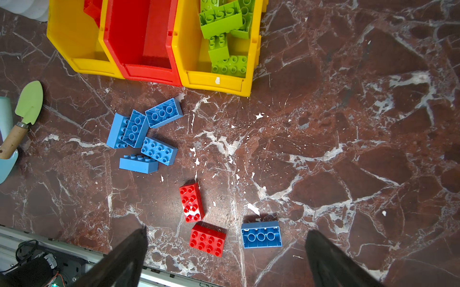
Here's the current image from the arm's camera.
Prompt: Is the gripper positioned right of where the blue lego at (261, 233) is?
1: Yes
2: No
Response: 2

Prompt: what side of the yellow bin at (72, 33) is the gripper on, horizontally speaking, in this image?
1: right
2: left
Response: 1

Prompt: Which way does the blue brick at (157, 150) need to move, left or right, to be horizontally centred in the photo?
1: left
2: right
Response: 2

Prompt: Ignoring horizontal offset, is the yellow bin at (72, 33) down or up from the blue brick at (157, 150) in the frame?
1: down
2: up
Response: 2

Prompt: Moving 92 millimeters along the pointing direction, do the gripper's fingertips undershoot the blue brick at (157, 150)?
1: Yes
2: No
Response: 1

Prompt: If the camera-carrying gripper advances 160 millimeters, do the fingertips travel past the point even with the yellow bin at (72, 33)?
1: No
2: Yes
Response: 1

